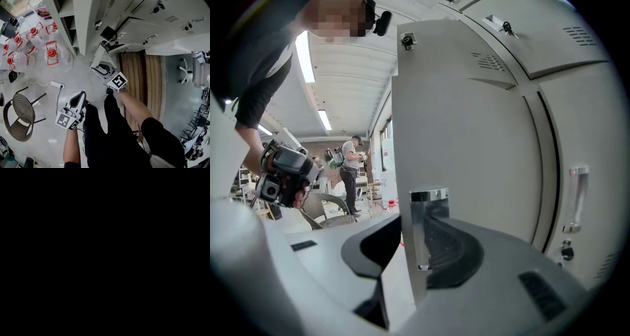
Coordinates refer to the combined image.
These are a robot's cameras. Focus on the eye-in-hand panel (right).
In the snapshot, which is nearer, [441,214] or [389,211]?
[441,214]

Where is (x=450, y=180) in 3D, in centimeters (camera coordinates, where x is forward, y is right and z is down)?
(10.3, 3.7, 1.5)

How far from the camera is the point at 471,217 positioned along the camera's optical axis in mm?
97

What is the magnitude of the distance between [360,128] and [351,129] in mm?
445

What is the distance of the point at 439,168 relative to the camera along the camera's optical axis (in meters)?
0.10

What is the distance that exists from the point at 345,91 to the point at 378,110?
3.616 ft

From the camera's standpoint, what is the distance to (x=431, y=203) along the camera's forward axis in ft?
0.34

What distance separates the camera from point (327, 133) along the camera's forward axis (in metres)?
3.28

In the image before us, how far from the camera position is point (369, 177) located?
3.85 metres

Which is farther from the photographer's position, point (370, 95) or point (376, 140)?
point (376, 140)

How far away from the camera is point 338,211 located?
2.15 meters

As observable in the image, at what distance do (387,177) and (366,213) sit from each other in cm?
127.4

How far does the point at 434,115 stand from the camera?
0.10 meters

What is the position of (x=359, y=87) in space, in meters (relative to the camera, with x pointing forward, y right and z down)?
(1.818, -1.361, -1.923)

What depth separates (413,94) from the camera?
106 millimetres

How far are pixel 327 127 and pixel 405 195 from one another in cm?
403.0

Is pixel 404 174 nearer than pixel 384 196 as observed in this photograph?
Yes

